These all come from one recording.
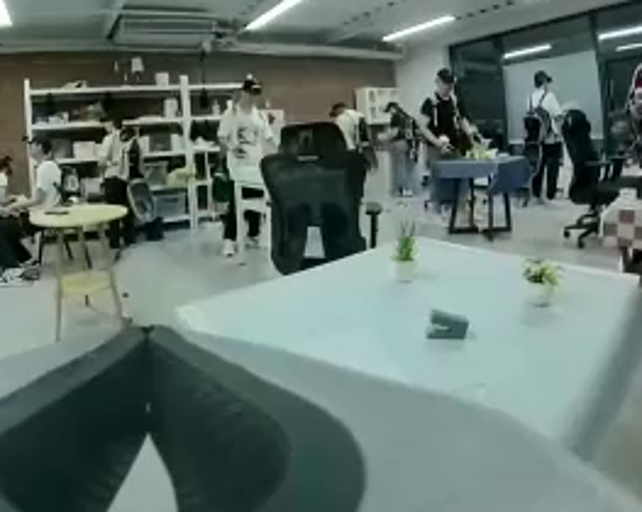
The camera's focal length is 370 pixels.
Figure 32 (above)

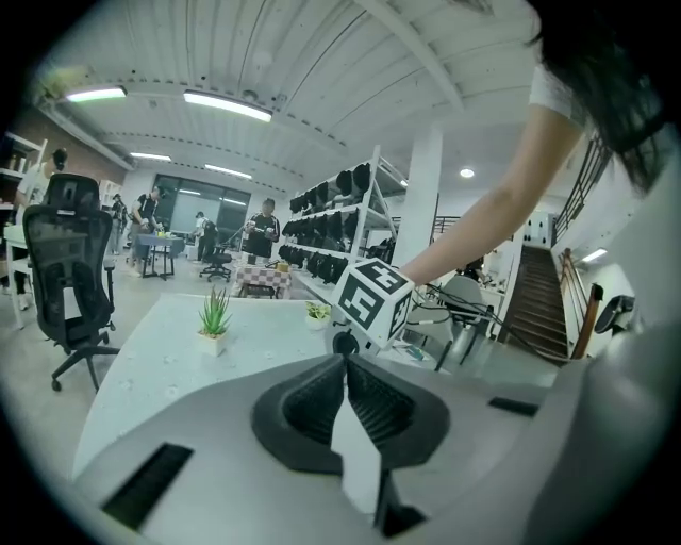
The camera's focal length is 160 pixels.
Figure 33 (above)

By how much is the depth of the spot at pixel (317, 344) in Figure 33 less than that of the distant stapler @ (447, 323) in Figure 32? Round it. 0.3 meters
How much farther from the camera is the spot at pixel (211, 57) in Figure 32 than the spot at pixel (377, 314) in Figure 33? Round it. 4.4 meters
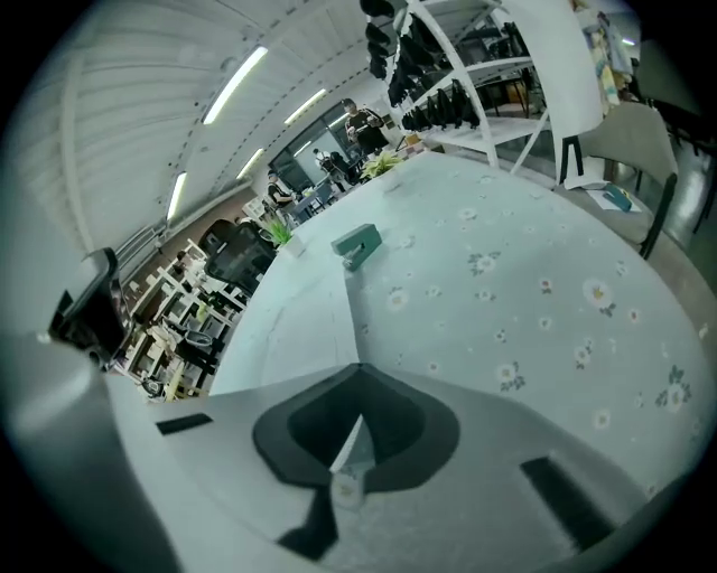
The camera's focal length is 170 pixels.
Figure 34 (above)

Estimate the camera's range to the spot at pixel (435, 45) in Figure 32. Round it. 6.0 meters
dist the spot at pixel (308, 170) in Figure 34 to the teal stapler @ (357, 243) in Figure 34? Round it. 6.3 meters
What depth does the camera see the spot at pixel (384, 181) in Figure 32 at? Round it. 6.3 meters
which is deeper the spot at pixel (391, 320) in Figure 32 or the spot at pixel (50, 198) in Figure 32 the spot at pixel (50, 198) in Figure 32
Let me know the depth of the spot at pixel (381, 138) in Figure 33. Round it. 2.0 meters
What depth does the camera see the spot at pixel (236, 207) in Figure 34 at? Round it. 4.5 meters
